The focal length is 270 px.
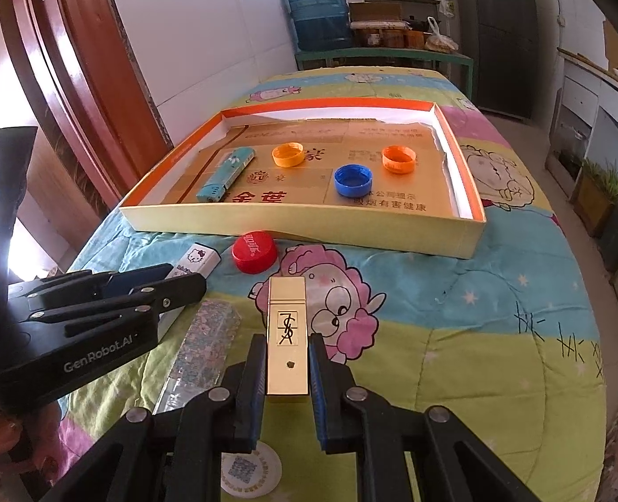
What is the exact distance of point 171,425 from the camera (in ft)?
0.190

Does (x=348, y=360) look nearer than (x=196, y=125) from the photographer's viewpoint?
Yes

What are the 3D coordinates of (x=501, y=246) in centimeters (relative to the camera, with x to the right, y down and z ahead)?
(14.0, -0.6, 16.2)

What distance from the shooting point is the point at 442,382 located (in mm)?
113

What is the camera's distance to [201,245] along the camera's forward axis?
189 millimetres

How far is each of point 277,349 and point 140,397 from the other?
0.102 meters

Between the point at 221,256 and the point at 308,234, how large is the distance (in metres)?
0.066

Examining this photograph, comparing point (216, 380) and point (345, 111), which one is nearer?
point (216, 380)

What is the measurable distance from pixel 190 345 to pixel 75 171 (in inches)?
19.53

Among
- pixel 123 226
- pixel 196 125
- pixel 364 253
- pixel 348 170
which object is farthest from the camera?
pixel 196 125

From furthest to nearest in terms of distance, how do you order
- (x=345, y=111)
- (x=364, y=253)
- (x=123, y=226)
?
(x=345, y=111) → (x=123, y=226) → (x=364, y=253)

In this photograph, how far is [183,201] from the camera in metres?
0.252

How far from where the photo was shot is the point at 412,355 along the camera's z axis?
12.6cm

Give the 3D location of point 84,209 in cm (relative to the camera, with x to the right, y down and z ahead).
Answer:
(-48.6, -10.3, 43.9)

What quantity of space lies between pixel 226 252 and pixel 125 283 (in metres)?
0.077

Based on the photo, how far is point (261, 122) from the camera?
14.04 inches

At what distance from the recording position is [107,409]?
0.116 meters

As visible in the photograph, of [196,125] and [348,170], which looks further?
[196,125]

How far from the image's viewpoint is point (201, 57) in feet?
1.390

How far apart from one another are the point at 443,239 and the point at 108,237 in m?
0.318

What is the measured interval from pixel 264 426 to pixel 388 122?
34.1 cm

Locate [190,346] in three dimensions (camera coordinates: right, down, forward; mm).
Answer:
(-62, 49, 126)

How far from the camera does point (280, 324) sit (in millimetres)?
114
